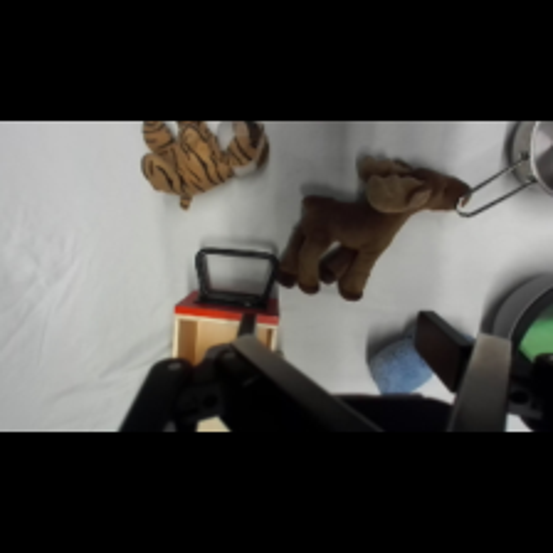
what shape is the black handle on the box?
It's a roughly rectangular open loop with rounded corners.
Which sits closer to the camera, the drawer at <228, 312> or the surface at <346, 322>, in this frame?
the drawer at <228, 312>
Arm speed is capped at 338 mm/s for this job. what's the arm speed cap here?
The arm speed cap is 338 mm/s.
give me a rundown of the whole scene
A gripper is reaching in from the bottom edge over a white cloth surface with soft toys on it. A wooden box with a red edge sits near the gripper, and there's metal cookware partly cut off at the right. A blue item and a round container with something green in it are at the lower right.
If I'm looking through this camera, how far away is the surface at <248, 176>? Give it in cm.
about 37.9 cm
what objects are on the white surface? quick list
two plush animals, a wooden box with a handle, metal cookware, a blue item, a round container
